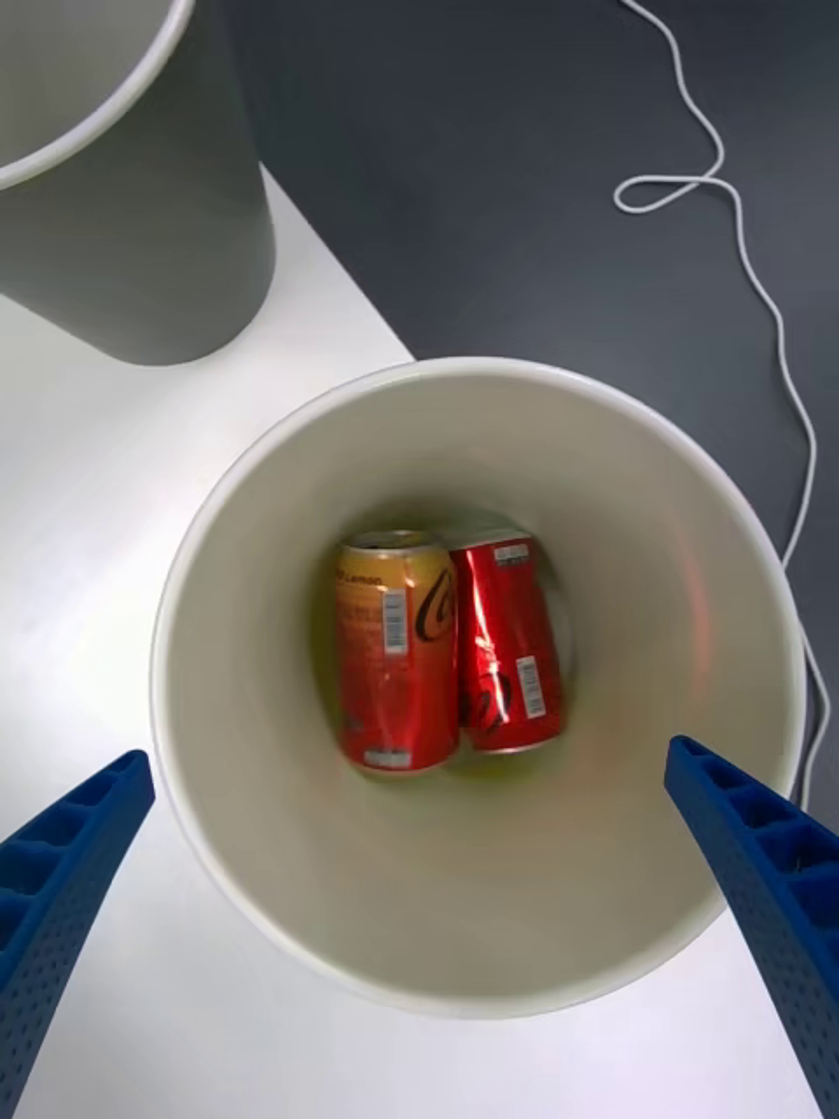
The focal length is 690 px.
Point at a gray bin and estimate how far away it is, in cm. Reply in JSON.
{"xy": [149, 263], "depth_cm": 32.0}
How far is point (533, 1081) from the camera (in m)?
0.43
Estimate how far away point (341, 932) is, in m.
0.23
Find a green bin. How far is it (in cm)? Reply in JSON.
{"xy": [228, 841], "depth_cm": 22.6}
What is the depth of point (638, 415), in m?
0.24
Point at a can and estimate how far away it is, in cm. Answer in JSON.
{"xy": [395, 658], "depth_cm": 33.6}
